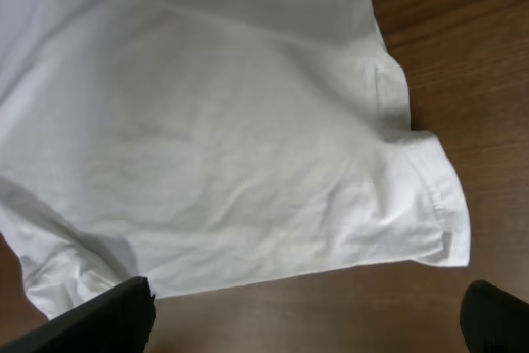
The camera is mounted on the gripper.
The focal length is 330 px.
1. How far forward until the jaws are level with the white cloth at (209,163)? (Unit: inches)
7.6 in.
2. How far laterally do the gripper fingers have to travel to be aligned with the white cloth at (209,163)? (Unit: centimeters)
8.6 cm left.
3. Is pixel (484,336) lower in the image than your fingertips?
Yes.
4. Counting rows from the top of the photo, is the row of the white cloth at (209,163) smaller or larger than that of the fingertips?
Smaller.
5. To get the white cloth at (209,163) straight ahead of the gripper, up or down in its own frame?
Down.
